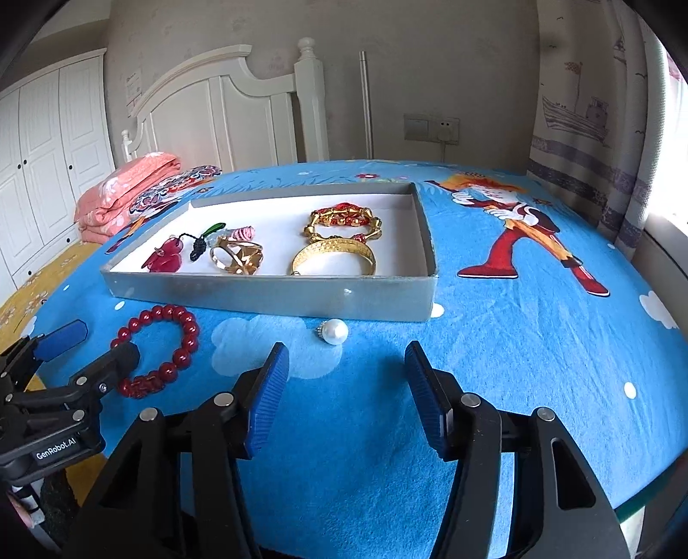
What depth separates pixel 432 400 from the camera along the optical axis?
76mm

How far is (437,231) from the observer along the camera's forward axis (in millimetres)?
239

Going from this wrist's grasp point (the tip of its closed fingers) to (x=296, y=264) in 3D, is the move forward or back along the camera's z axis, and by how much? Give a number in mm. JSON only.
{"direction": "forward", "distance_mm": 64}

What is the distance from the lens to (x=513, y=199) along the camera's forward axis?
1.045 ft

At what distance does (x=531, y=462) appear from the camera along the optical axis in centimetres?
4.7

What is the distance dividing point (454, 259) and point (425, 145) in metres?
0.707

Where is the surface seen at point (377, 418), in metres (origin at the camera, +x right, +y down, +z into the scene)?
(0.014, 0.059, 0.105)

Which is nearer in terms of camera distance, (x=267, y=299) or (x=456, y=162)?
(x=267, y=299)

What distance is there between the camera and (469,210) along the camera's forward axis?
280 mm

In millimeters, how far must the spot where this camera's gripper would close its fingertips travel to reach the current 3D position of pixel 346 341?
15

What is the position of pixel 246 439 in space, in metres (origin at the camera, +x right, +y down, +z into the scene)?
(-0.028, 0.043, 0.061)

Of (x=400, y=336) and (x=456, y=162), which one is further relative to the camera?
(x=456, y=162)

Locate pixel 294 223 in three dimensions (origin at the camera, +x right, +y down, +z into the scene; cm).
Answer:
(-5.3, -6.3, 26.6)

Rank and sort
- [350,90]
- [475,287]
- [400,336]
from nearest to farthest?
[400,336] < [475,287] < [350,90]

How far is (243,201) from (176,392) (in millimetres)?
247

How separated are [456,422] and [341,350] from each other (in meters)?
0.080

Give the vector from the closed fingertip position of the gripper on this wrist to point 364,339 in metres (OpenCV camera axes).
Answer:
(0.009, -0.007, 0.014)

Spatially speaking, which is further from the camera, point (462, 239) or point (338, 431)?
point (462, 239)

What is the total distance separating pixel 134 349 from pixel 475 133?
907 mm

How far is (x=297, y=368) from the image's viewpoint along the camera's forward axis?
130mm

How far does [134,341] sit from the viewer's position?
148mm

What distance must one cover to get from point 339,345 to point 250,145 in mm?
1036

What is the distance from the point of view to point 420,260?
187 millimetres

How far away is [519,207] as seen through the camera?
0.292 m

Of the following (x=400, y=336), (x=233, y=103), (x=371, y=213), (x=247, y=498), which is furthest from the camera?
(x=233, y=103)

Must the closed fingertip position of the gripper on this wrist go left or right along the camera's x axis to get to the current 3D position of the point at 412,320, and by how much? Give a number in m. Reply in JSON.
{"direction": "right", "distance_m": 0.037}

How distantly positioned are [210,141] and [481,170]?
109.7cm
